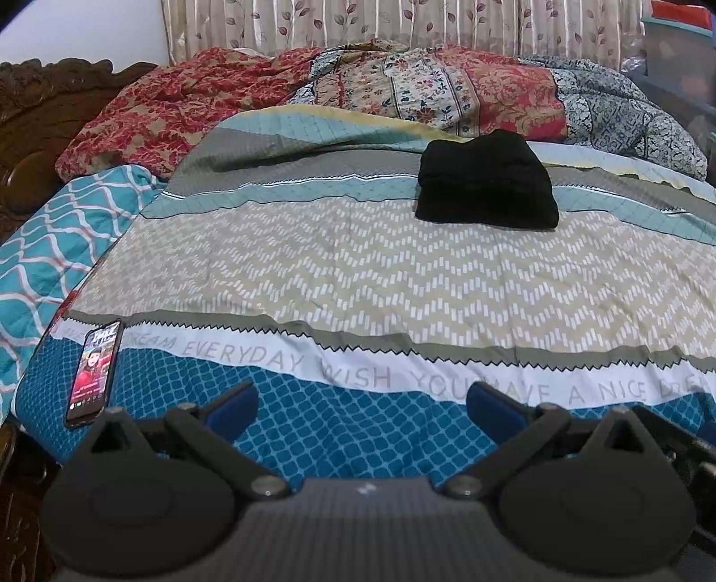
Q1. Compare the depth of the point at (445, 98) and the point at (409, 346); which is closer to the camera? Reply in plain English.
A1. Between the point at (445, 98) and the point at (409, 346), the one more in the foreground is the point at (409, 346).

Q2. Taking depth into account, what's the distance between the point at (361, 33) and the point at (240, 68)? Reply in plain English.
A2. The point at (361, 33) and the point at (240, 68) are 525 mm apart.

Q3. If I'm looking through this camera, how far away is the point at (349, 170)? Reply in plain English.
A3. From where the picture was taken, the point at (349, 170) is about 606 mm away.

